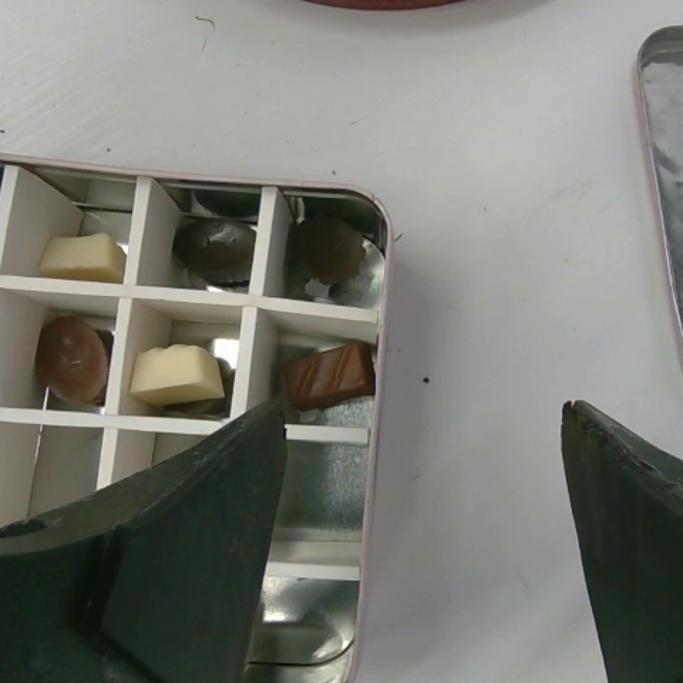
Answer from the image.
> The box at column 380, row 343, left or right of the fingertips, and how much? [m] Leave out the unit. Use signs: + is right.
-0.015
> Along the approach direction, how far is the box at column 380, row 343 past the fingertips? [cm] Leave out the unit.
5.4
